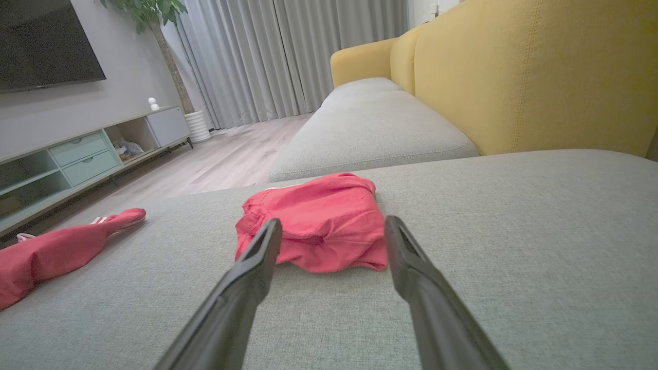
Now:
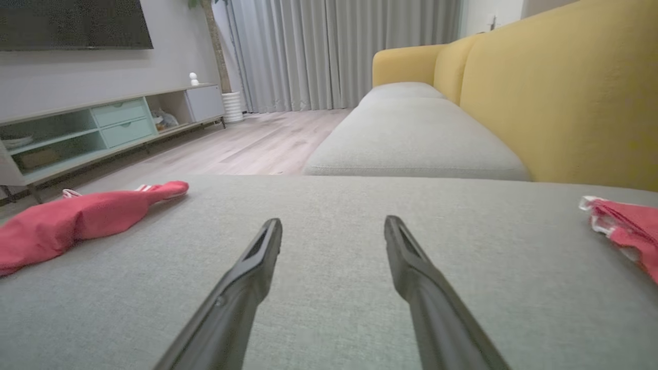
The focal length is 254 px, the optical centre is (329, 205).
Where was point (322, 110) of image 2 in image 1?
[289, 117]
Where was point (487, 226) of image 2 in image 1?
[424, 204]
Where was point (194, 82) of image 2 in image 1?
[154, 107]
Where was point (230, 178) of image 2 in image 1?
[189, 197]
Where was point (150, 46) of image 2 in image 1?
[102, 77]
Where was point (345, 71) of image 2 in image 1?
[306, 76]
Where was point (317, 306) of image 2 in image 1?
[265, 303]
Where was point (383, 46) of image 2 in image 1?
[339, 47]
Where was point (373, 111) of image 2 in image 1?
[332, 111]
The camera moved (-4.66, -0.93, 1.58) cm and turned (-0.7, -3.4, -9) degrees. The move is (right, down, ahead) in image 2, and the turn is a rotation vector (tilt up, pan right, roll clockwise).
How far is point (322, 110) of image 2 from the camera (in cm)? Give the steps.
Match in image 1: (289, 117)
Lens distortion: small
Corrected for the turn = (289, 117) rotated by (0.7, 3.4, 9) degrees = (319, 110)
Parallax in x = 319 - 322 = -3 px, too small to triangulate
Depth by eye ≈ 359.5 cm
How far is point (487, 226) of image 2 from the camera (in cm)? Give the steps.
Match in image 1: (424, 204)
Lens distortion: small
Corrected for the turn = (424, 204) rotated by (0.7, 3.4, 9) degrees = (441, 217)
Parallax in x = 441 - 487 = -46 px
Pixels from centre = 441 - 329 = 112 px
Depth = (focal length · move right - pixels from centre · move ahead) / parallax = (254 · (-4.66) - 112 · 1.58) / (-46) = (-1183.64 - 176.96) / (-46) = -1360.6 / (-46) = 29.6 cm
